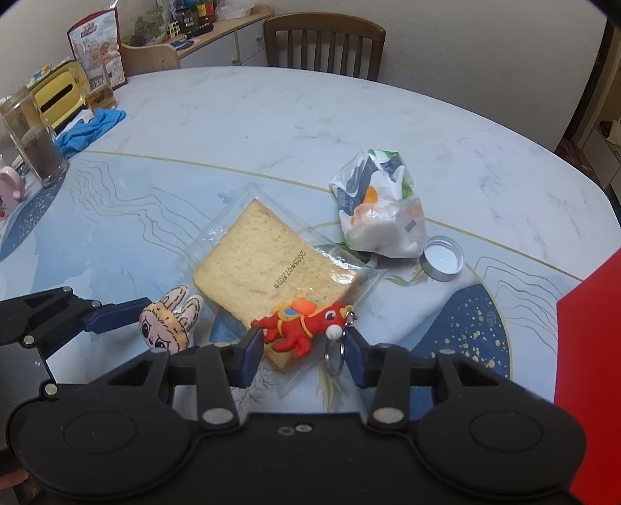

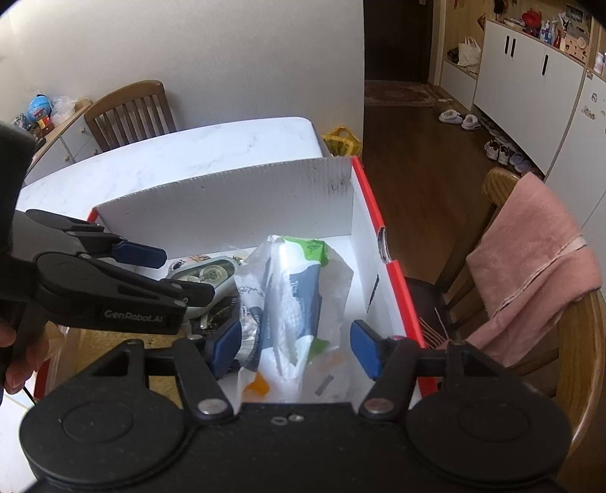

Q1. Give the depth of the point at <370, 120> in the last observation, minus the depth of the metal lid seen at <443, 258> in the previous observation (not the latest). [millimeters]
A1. 1660 millimetres

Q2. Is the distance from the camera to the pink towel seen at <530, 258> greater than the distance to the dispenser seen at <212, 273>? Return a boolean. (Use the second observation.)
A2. true

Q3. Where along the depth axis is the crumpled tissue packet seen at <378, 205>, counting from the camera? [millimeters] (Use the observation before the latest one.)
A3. 195 millimetres

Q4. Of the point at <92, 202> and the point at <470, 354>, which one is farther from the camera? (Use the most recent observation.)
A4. the point at <92, 202>

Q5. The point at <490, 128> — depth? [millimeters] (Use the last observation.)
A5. 1678 millimetres

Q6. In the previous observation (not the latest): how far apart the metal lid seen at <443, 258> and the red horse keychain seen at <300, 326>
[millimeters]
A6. 161 millimetres

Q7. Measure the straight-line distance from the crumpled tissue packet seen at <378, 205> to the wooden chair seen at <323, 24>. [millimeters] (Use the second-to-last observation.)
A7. 991 millimetres

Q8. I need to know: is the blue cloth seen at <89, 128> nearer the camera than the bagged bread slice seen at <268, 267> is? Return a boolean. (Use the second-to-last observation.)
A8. false

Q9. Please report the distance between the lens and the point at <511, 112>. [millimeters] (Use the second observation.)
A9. 1306 millimetres

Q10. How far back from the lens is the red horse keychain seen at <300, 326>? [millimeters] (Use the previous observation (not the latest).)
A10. 139 millimetres

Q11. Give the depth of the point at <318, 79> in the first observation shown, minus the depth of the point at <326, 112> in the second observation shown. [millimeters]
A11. -739 millimetres

